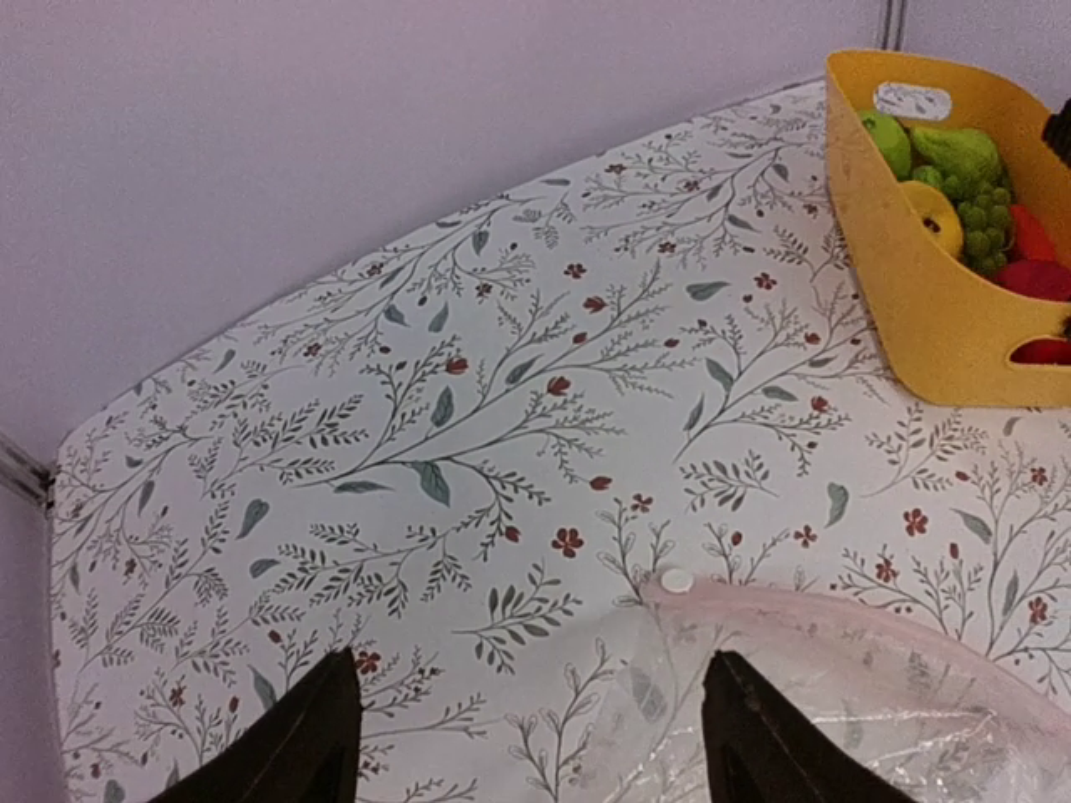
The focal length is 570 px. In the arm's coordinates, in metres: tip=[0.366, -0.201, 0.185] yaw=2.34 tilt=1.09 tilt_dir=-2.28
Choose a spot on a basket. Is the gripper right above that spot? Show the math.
Basket: pixel (949, 327)
Going straight down, the gripper lands at: (596, 731)
Offset right in the picture ~ 0.210 m
Offset up in the picture ~ 0.165 m
Picture right, in the arm's axes = (cos(yaw), sin(yaw)) = (cos(2.34), sin(2.34)) = (-0.696, 0.718)
Picture up, in the arm's axes = (-sin(yaw), cos(yaw)) = (-0.718, -0.696)
Move = offset right * picture right + offset up * picture up = 0.210 * (-0.696, 0.718) + 0.165 * (-0.718, -0.696) = (-0.265, 0.036) m
Target = tip + move = (0.366, -0.201) + (-0.265, 0.036) = (0.101, -0.165) m
Distance to move = sqrt((-0.265)**2 + 0.036**2) = 0.267 m
Lined up (within 0.02 m)? 0.267 >= 0.02, so no
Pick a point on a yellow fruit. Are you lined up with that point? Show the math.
Yellow fruit: pixel (939, 216)
Going straight down, the gripper lands at: (596, 731)
Offset right in the picture ~ 0.261 m
Offset up in the picture ~ 0.267 m
Picture right, in the arm's axes = (cos(yaw), sin(yaw)) = (cos(2.34), sin(2.34)) = (-0.696, 0.718)
Picture up, in the arm's axes = (-sin(yaw), cos(yaw)) = (-0.718, -0.696)
Move = offset right * picture right + offset up * picture up = 0.261 * (-0.696, 0.718) + 0.267 * (-0.718, -0.696) = (-0.373, 0.002) m
Target = tip + move = (0.366, -0.201) + (-0.373, 0.002) = (-0.007, -0.199) m
Distance to move = sqrt((-0.373)**2 + 0.002**2) = 0.373 m
Lined up (within 0.02 m)? 0.373 >= 0.02, so no
